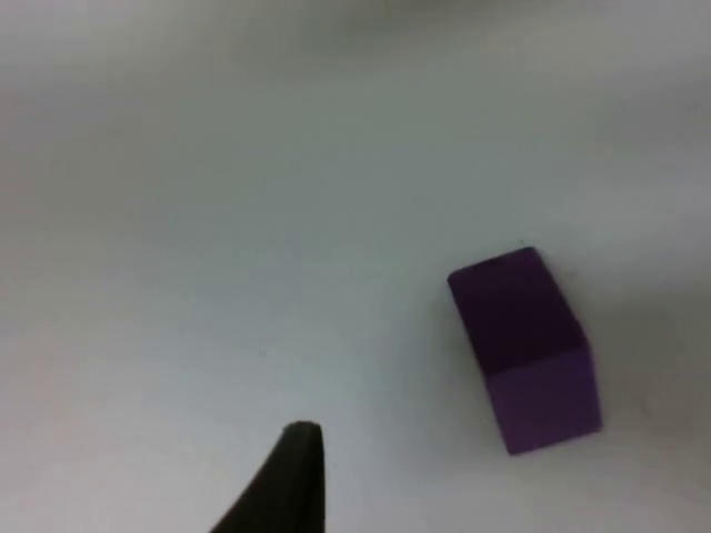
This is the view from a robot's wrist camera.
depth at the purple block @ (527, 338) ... 185 mm.
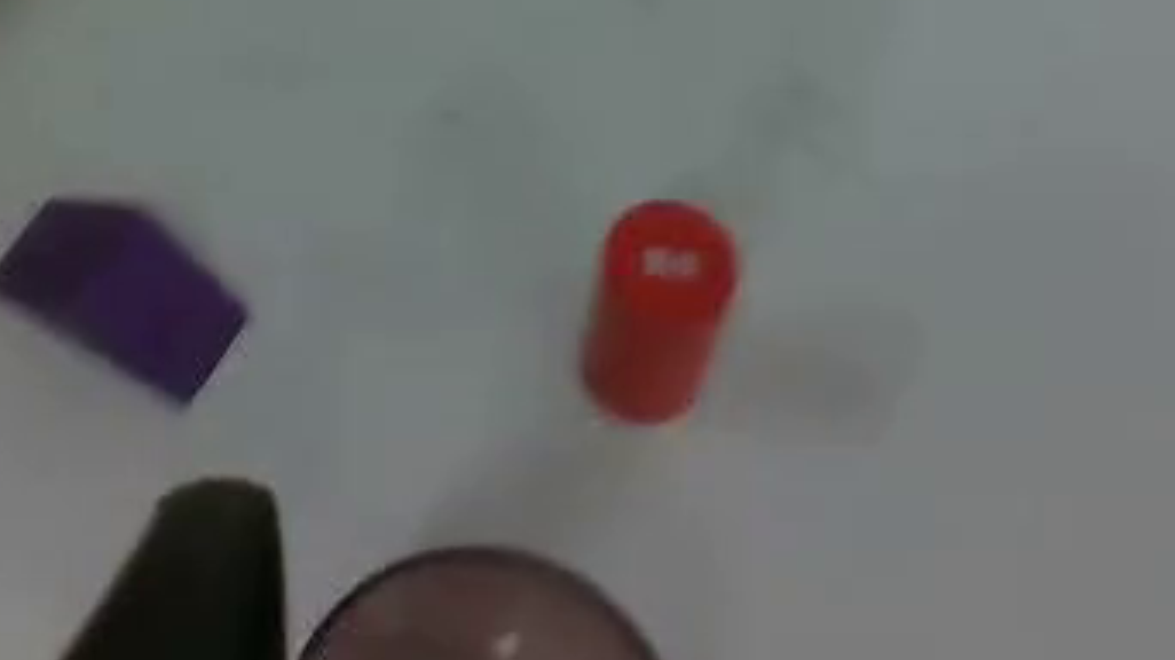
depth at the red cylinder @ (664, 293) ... 442 mm.
